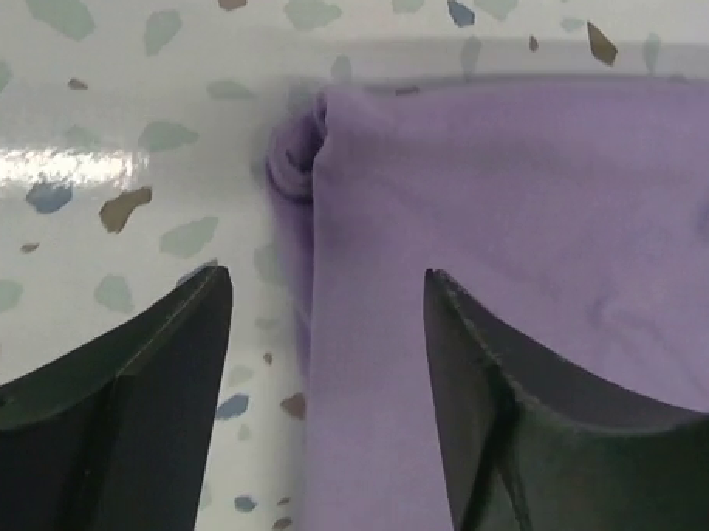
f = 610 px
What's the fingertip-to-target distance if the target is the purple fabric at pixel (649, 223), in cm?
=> 13.6
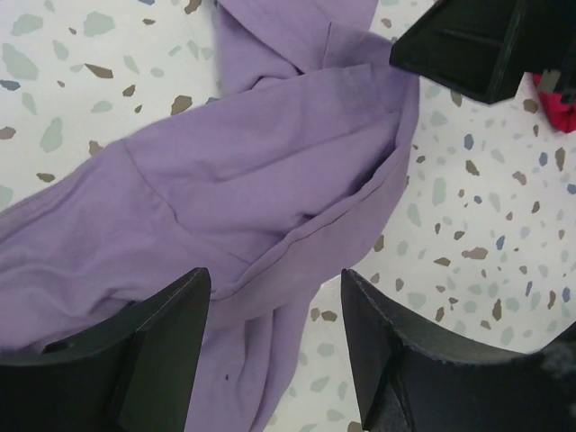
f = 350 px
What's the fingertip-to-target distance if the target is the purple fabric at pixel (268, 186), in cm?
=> 10.8
